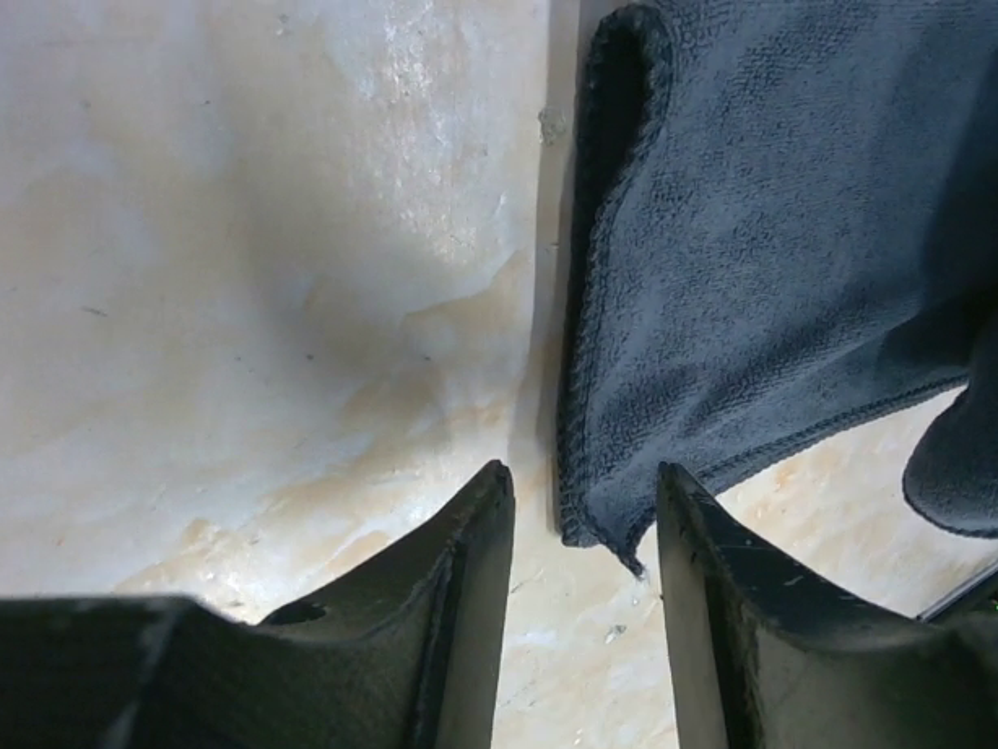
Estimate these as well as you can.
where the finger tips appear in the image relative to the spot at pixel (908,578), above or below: above
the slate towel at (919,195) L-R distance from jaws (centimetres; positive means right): 9.7
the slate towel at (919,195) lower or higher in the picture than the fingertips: higher
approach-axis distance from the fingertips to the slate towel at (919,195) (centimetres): 9.3
